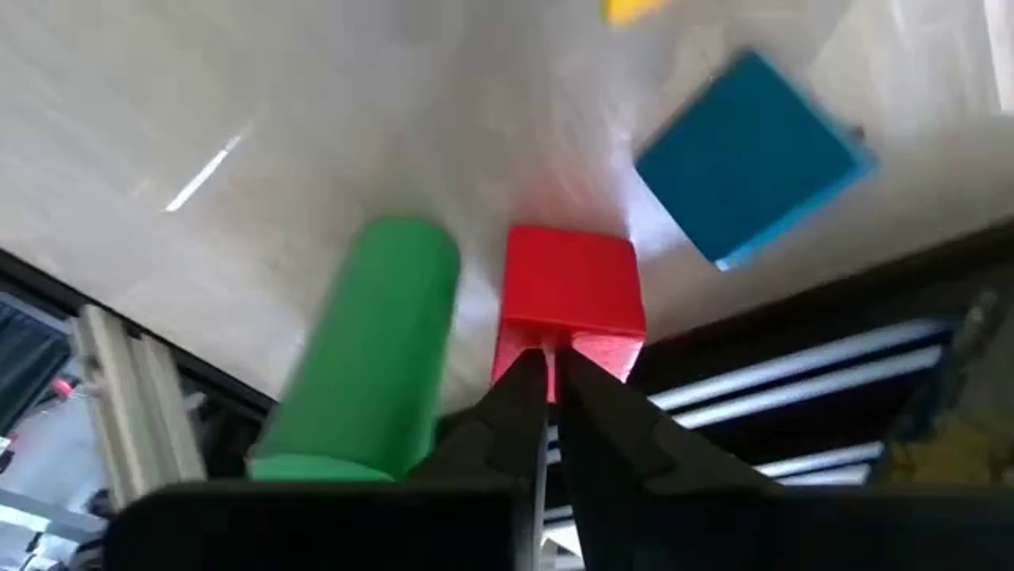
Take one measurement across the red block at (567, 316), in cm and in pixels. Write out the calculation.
Real size ≈ 3.0 cm
Edges: (501, 309), (646, 326)
Size in pixels = √((646 − 501)² + (326 − 309)²) = 146 px
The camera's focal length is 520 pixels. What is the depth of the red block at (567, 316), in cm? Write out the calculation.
Depth = focal length × real size ÷ size in pixels = 520 × 3.0 ÷ 146 = 10.7 cm
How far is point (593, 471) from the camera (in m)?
0.081
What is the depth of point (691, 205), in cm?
10.8
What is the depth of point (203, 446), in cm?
17.7
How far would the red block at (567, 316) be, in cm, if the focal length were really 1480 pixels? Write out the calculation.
Depth = focal length × real size ÷ size in pixels = 1480 × 3.0 ÷ 146 = 30.4 cm
